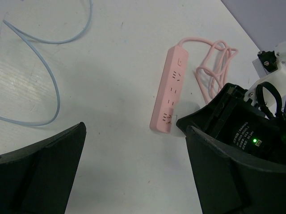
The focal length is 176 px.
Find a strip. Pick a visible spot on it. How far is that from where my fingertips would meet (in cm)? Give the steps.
Where the fingertips would meet: pixel (135, 128), depth: about 14.9 cm
Strip: pixel (171, 91), depth: about 37.7 cm
Forward = object depth - fingertip depth = 37.7 - 14.9 = 22.8 cm
Right of the fingertips: about 6.8 cm
Down from the fingertips: about -5.3 cm
Straight-line distance = sqrt(forward^2 + right^2 + down^2) = sqrt(22.8^2 + 6.8^2 + (-5.3)^2) = 24.4 cm
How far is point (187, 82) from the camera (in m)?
0.445
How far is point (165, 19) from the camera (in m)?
0.419
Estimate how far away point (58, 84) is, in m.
0.282
